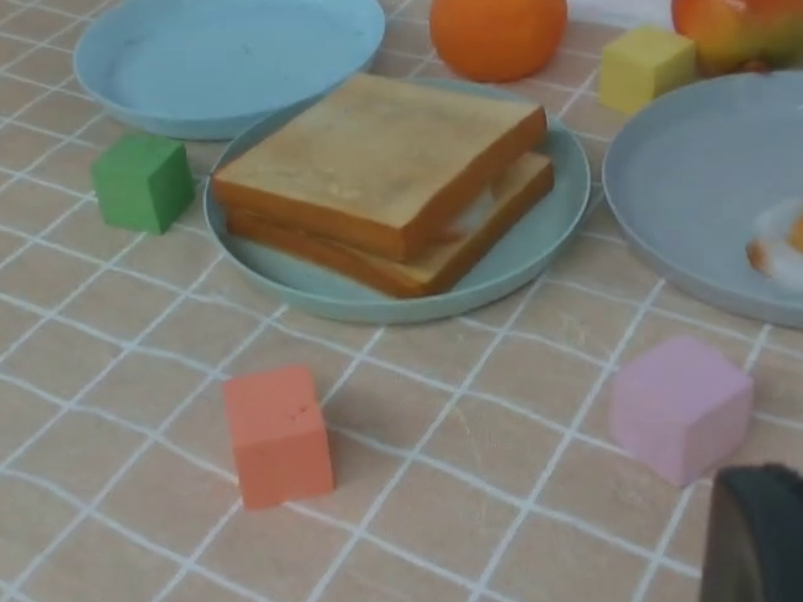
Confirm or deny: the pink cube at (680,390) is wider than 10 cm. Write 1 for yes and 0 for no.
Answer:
0
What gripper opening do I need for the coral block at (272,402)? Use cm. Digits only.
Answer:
3.4
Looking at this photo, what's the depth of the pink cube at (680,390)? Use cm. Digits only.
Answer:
40.1
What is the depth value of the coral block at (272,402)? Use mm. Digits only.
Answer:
416
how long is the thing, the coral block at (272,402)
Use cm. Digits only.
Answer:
4.8
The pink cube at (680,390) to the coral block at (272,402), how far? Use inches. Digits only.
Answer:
5.8
